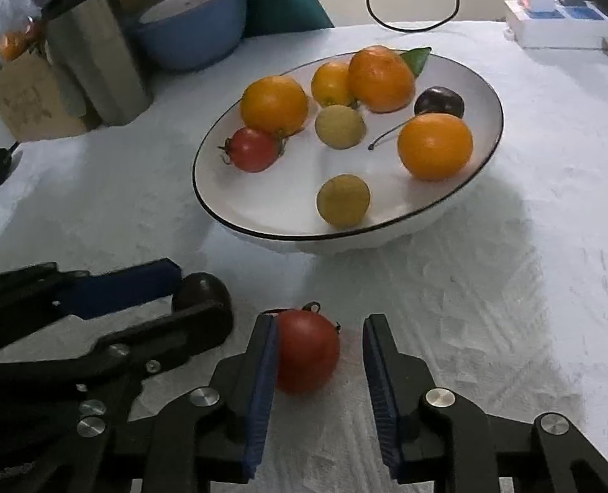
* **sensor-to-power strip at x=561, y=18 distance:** 22.4 cm
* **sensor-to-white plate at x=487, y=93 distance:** 18.2 cm
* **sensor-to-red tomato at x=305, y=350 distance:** 11.8 cm
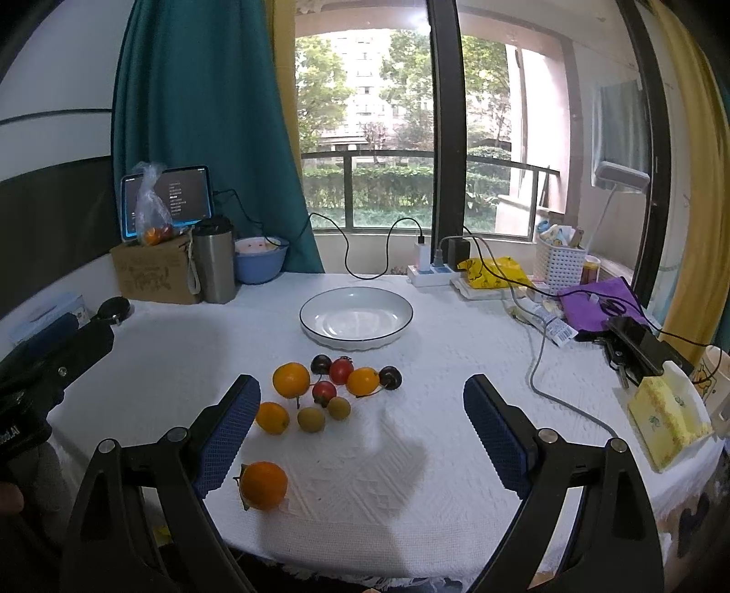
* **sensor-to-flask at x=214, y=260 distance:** 47.5 cm
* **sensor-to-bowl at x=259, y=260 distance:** 56.5 cm
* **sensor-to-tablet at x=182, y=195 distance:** 55.8 cm
